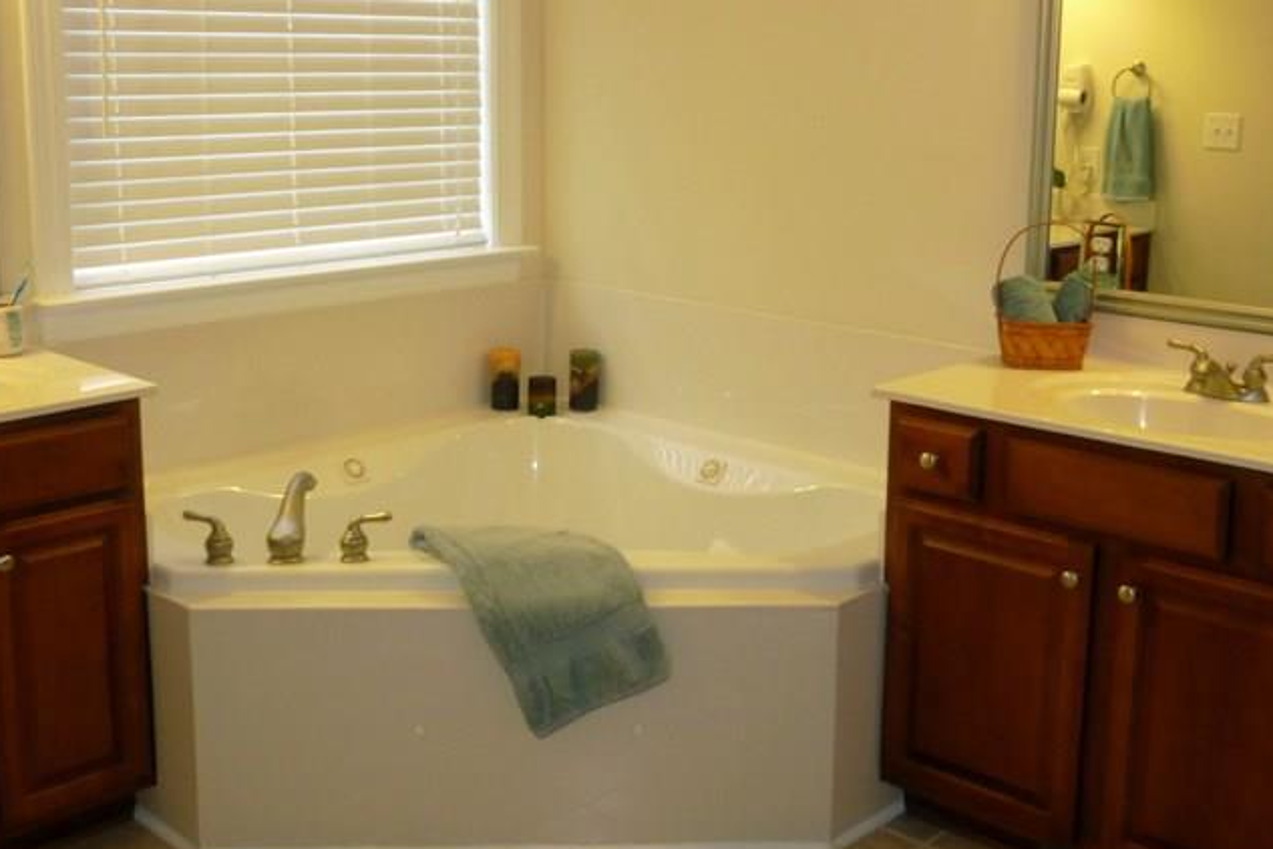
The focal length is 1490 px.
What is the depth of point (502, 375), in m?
3.975
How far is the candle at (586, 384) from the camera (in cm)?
402.3
